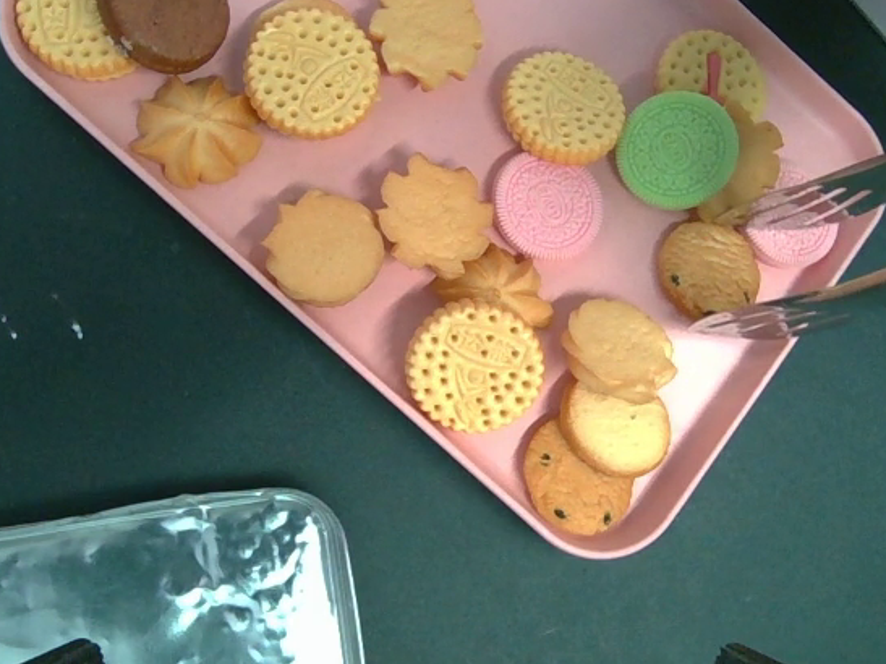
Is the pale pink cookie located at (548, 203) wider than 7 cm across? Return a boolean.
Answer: false
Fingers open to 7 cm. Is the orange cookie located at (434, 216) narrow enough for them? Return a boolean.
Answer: true
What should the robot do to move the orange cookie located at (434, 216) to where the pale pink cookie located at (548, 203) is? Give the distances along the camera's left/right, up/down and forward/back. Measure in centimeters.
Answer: right: 4.4, up: 0.7 and forward: 1.6
